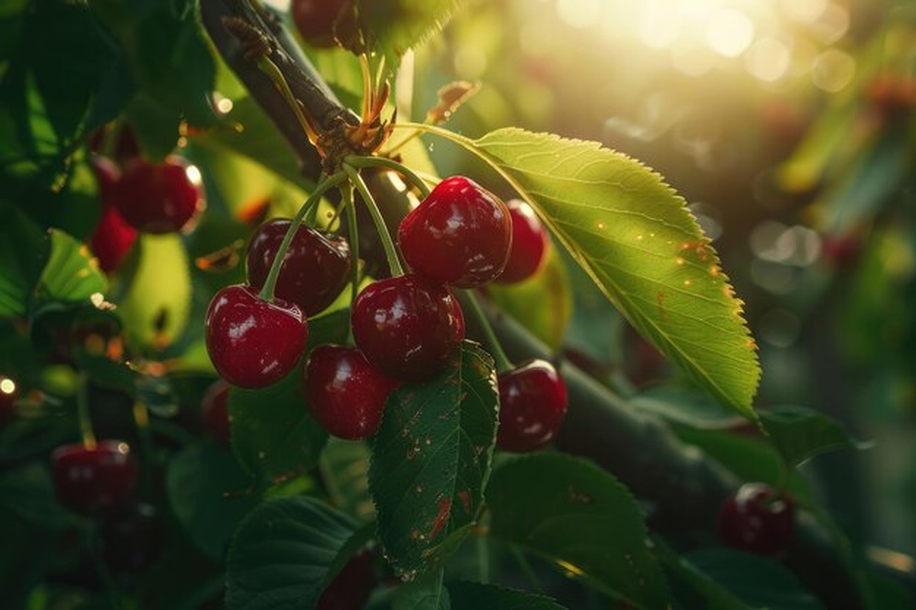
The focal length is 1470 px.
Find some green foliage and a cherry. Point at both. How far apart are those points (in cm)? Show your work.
Green foliage: at (635, 252), depth ≈ 31.6 cm
Cherry: at (457, 234), depth ≈ 30.5 cm
Difference in the image plane ≈ 3.8 cm
Depth difference = 31.6 − 30.5 = 1.1 cm
Total distance = √(difference in the image plane² + depth difference²) = √(3.8² + 1.1²) = 4.0 cm
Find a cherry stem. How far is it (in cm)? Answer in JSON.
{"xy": [293, 228], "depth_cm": 31.3}
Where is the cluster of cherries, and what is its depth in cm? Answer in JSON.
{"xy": [388, 315], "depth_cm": 30.3}
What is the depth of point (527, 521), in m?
0.38
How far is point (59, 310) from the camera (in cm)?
37.8
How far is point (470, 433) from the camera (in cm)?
30.0
